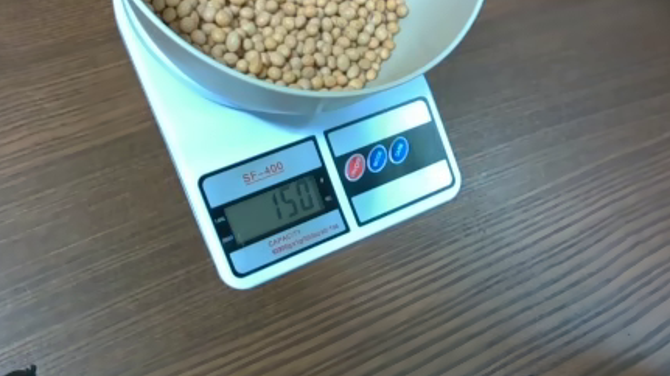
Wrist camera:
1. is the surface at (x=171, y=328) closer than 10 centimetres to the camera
no
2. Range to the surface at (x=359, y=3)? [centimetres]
That's 26.4 centimetres.
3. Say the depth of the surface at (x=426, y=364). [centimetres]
The depth is 28.9 centimetres.
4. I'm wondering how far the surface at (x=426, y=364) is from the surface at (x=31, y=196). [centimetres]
Around 23.2 centimetres.
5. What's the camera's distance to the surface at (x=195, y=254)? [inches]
About 10.2 inches.
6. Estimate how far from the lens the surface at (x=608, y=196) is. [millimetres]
I'd estimate 355 millimetres.
